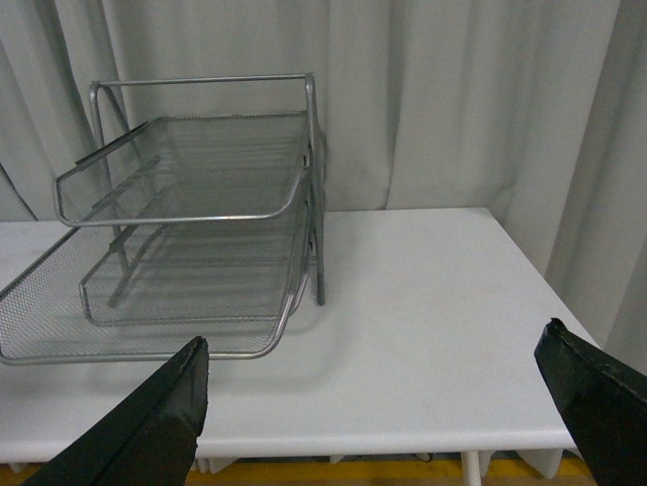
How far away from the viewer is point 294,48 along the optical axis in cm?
59.8

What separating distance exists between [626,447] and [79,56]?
0.715 m

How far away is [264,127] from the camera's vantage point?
2.083ft

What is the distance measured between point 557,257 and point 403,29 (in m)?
0.508

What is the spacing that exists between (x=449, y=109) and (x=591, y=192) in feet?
1.011

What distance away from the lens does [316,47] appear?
23.53 inches

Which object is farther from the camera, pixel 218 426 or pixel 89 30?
pixel 89 30

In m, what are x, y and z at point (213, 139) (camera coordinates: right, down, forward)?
(-0.177, -0.174, 0.645)

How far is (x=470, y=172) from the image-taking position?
28.42 inches

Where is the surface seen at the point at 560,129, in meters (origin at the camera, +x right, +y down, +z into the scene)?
(0.363, -0.182, 0.612)

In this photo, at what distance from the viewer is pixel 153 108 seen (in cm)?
62.6

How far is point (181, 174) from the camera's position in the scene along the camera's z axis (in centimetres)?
68.5

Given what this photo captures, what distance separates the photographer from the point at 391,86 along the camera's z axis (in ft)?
2.086

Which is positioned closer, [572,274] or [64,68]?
[64,68]

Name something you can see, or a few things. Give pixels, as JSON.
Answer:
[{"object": "rack", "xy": [183, 217]}]

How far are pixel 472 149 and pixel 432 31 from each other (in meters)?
0.207

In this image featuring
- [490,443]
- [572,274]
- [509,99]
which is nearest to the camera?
[490,443]

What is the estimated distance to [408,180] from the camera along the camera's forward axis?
0.727 metres
